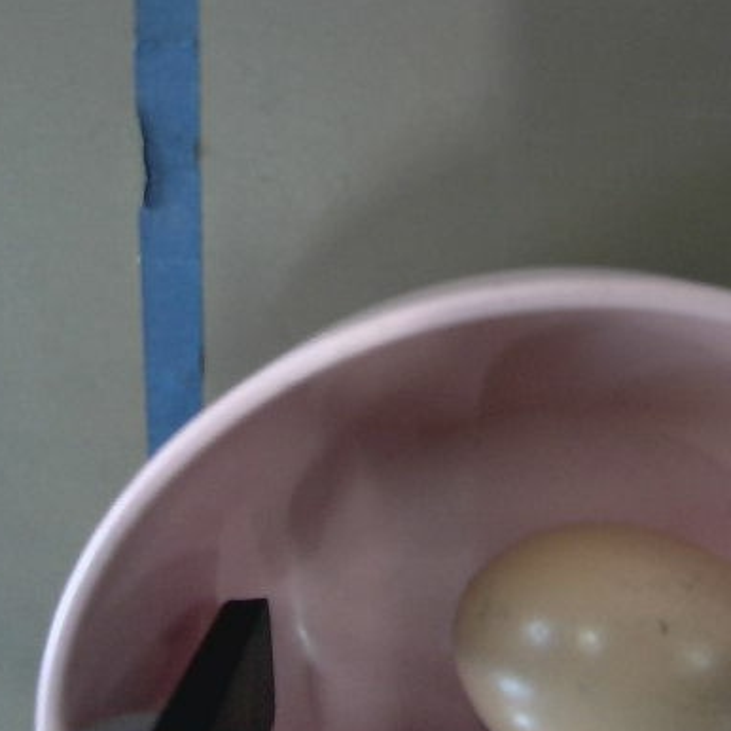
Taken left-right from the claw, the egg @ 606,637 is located 1 centimeter right.
